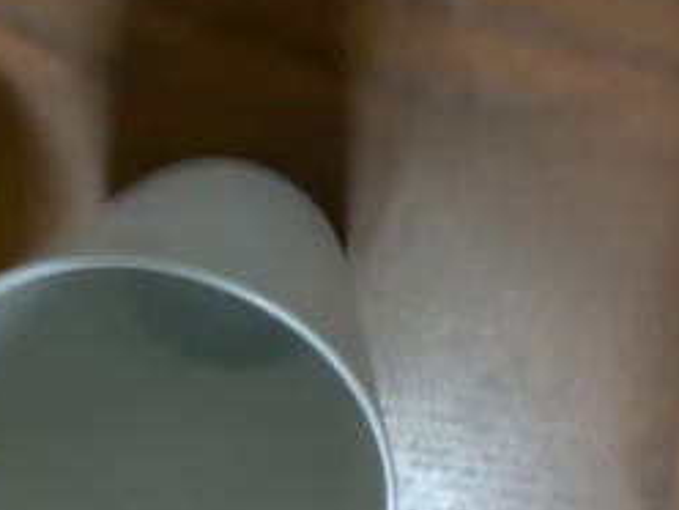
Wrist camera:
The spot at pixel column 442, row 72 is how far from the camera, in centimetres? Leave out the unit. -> 18.7
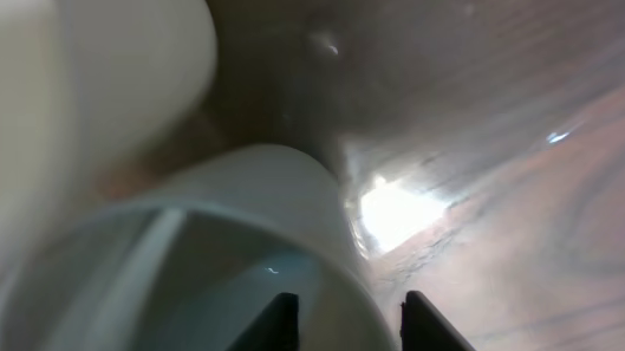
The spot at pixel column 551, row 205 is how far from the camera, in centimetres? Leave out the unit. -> 14.5
